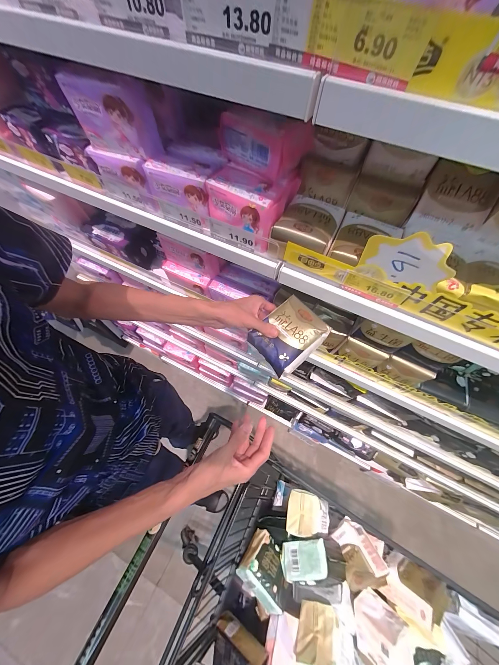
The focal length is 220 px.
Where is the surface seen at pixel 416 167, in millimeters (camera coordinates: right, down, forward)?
(229, -226, 305)

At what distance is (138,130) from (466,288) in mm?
517

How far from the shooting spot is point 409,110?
0.173 m

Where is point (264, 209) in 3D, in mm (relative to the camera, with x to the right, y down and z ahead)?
(22, -183, 331)

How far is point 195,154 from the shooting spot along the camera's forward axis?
38.8cm

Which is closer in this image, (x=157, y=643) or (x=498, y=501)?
(x=498, y=501)

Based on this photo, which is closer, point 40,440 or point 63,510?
point 40,440

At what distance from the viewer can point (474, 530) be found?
101.6 centimetres

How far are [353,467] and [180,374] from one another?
111.5 cm

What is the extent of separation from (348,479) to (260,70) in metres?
1.511

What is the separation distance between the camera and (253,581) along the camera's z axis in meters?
0.514

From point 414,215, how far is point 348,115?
0.696ft

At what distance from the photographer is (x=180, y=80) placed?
23.0cm

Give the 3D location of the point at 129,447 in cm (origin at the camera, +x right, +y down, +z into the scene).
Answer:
(-21.8, 20.8, 40.6)

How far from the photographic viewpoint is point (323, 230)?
1.095 ft

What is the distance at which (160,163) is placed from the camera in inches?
14.34

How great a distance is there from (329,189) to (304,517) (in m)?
0.739

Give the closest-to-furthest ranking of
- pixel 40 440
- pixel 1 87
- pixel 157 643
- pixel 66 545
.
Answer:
pixel 40 440, pixel 66 545, pixel 1 87, pixel 157 643

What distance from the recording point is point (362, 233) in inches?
13.17

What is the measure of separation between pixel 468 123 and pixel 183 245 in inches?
18.18

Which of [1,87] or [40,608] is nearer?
[1,87]

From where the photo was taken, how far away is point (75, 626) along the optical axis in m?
0.880

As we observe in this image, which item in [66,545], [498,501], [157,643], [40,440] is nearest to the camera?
[40,440]
